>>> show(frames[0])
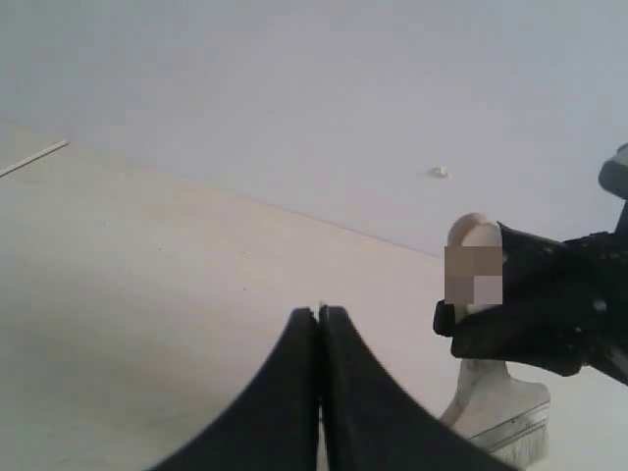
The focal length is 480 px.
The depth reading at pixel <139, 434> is 33 centimetres.
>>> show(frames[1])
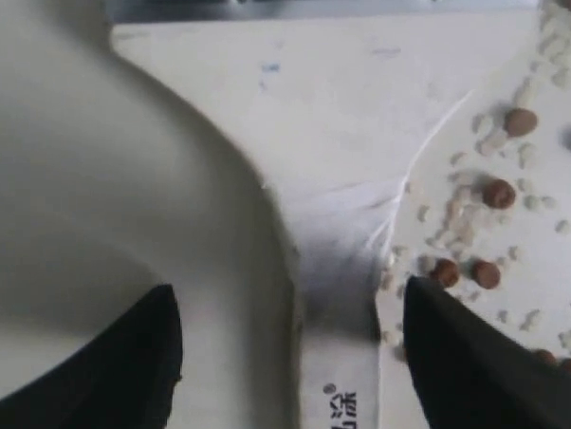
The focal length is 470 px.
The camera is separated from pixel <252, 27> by 9 centimetres.
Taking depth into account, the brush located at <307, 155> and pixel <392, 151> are 2 centimetres apart.
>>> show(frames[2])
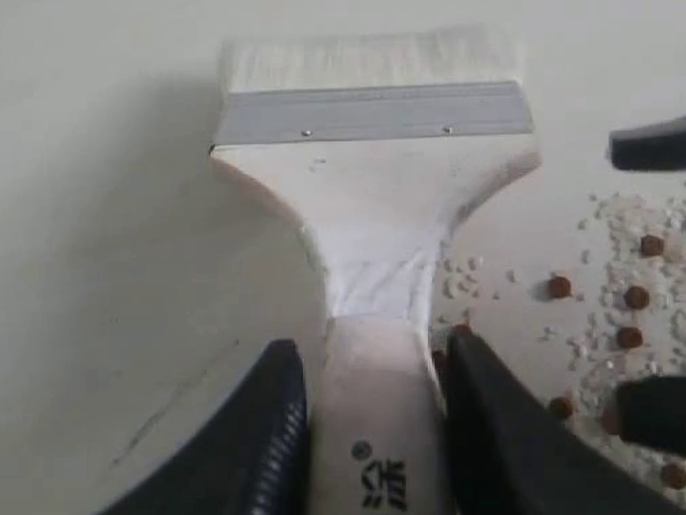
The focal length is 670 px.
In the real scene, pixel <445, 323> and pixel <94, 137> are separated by 16 centimetres, point to point.
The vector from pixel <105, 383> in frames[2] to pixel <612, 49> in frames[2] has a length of 23 centimetres.
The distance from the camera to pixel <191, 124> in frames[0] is 67 centimetres.
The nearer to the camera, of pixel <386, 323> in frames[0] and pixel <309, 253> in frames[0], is pixel <386, 323> in frames[0].
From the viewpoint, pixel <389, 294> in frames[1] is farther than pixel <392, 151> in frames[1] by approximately 3 centimetres.
